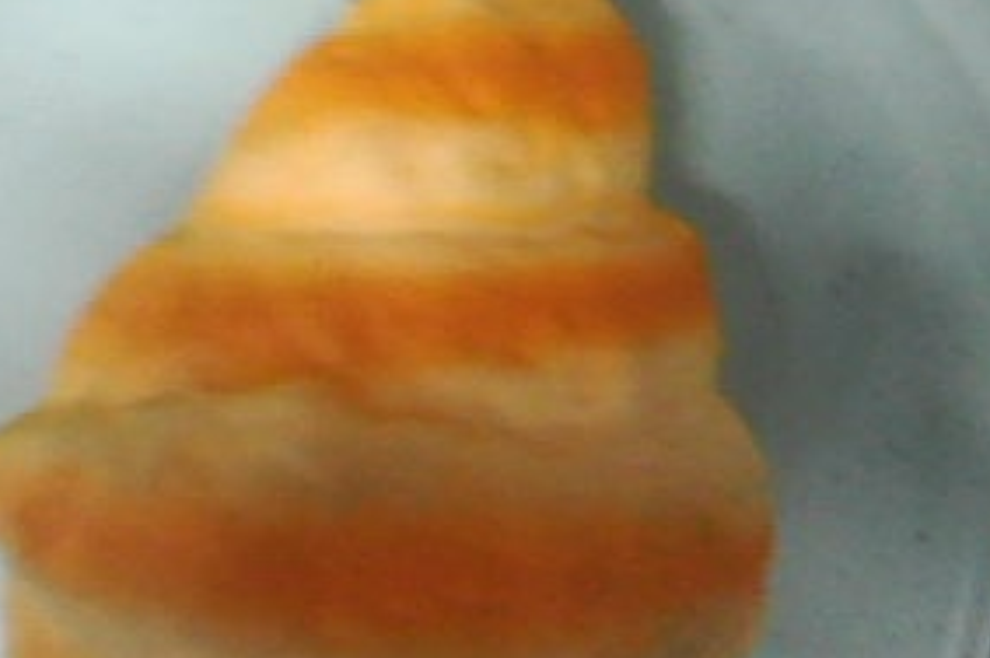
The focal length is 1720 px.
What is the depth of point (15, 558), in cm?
17.1
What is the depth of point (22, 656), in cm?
17.3
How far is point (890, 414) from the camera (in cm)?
21.6
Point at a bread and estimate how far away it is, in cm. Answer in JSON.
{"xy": [376, 505], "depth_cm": 16.6}
